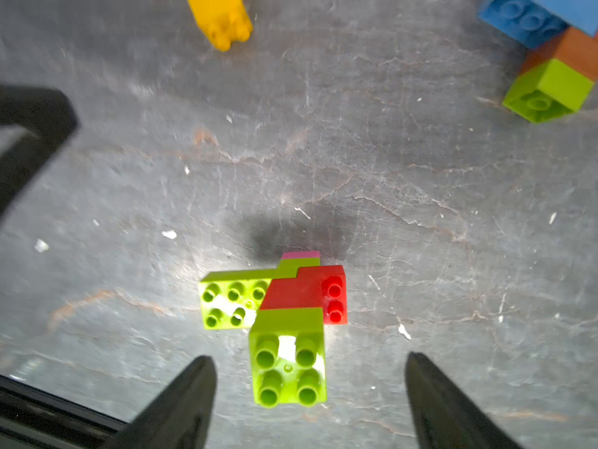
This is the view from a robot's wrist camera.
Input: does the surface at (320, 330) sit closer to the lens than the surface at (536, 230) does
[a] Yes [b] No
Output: a
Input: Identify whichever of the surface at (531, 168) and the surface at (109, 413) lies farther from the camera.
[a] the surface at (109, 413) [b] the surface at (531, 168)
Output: a
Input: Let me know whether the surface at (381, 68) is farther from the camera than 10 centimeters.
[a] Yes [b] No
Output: a
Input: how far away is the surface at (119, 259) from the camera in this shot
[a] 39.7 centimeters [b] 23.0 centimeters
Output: b
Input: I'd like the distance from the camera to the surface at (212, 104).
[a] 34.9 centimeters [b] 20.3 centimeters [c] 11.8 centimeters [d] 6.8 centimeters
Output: b
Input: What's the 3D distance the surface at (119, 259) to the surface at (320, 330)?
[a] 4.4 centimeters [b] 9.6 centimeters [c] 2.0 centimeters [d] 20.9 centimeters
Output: d
